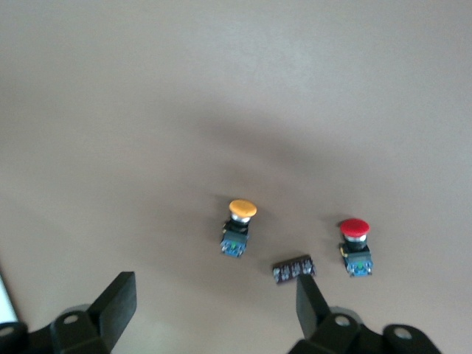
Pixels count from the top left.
the red-capped button seen at (352,228) lateral displacement from the fingertips = Right 0.177 meters.
fingers to the red-capped button seen at (352,228) forward along the gripper's axis = 0.237 meters.
